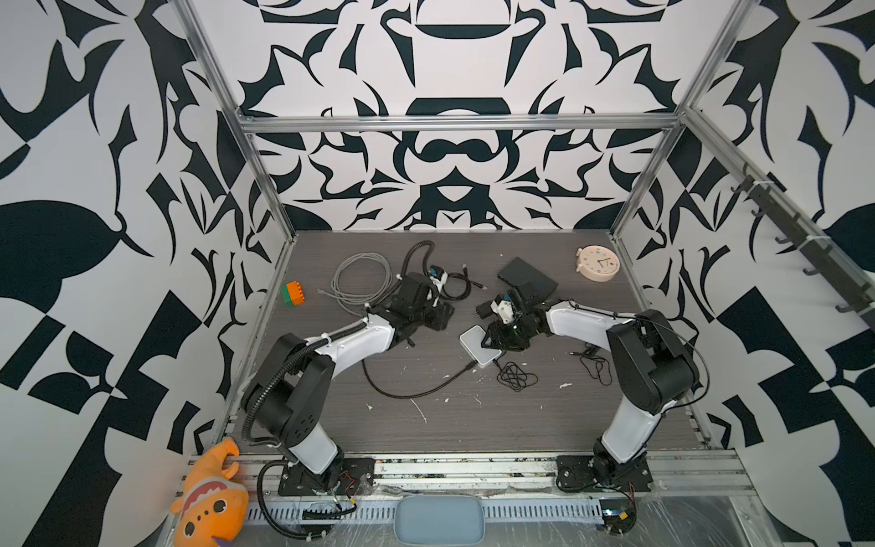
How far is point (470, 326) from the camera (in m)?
0.976
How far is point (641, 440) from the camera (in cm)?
59.3
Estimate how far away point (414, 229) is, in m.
1.283
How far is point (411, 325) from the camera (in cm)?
70.1
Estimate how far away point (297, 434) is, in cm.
47.2
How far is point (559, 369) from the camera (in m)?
0.911
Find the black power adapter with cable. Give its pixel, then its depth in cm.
(510, 374), 90.2 cm
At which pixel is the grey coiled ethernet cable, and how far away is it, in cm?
(341, 270), 111.8 cm
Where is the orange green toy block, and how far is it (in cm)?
(292, 293), 104.1 cm
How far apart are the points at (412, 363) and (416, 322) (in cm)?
22.3
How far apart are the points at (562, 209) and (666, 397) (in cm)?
84.0
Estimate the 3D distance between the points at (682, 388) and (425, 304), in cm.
49.6
